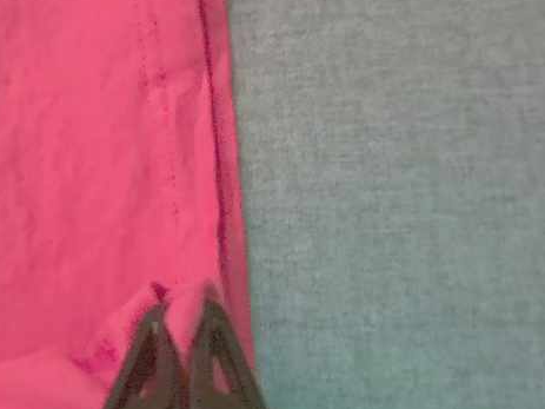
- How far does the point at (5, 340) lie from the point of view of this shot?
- 0.137m.
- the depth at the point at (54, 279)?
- 0.140m.
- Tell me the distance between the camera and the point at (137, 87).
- 0.151m.
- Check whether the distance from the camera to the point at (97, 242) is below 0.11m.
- No.
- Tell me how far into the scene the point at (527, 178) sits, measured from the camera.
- 0.152m.
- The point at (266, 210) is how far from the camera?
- 0.150m.
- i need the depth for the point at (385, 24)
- 0.161m.
